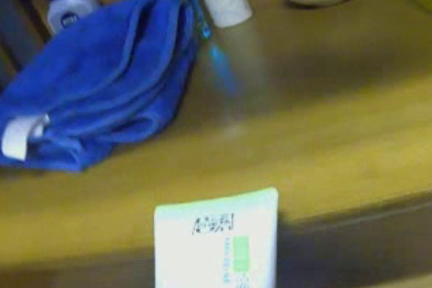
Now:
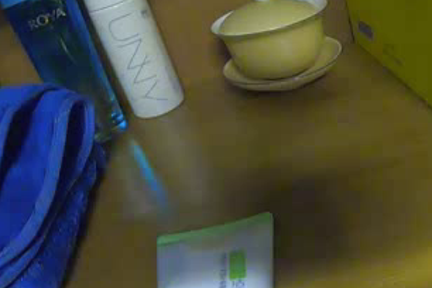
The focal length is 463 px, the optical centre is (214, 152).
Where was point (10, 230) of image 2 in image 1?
[141, 77]
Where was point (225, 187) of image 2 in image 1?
[279, 68]
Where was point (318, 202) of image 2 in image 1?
[345, 64]
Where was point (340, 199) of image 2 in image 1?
[360, 61]
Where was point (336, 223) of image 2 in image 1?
[356, 73]
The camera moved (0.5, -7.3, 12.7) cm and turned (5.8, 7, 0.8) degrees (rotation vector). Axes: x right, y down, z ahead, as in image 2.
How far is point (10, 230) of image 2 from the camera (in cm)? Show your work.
Match in image 1: (141, 77)
Lens distortion: too large to triangulate
Depth ~ 20.7 cm
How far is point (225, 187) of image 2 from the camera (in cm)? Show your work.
Match in image 1: (279, 68)
Lens distortion: too large to triangulate
Depth ~ 26.5 cm
